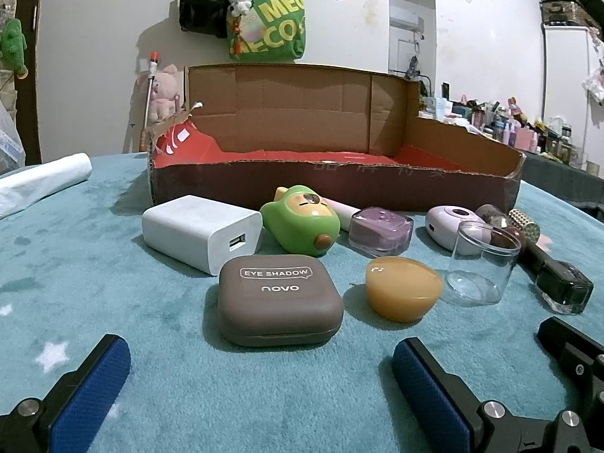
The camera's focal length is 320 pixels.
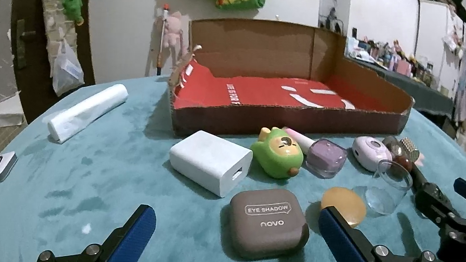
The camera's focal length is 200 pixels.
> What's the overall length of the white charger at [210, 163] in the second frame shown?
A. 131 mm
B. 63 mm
B. 63 mm
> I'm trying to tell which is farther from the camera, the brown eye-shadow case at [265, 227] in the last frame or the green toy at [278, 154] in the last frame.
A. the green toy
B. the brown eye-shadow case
A. the green toy
